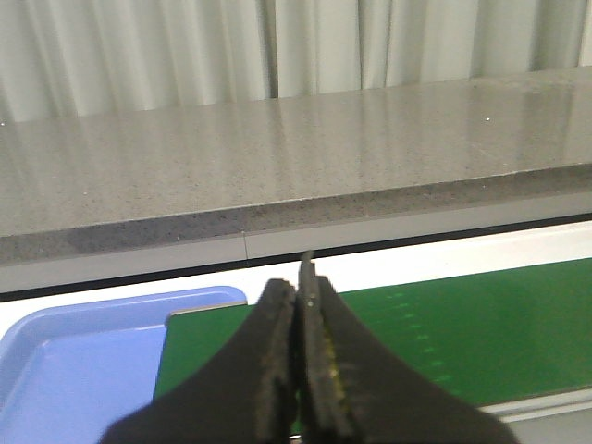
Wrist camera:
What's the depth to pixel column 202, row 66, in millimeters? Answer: 1124
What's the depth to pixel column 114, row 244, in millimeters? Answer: 592
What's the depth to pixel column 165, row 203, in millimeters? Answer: 617
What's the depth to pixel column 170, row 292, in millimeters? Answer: 541
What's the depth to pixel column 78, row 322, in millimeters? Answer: 521
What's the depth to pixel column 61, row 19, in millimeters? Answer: 1035
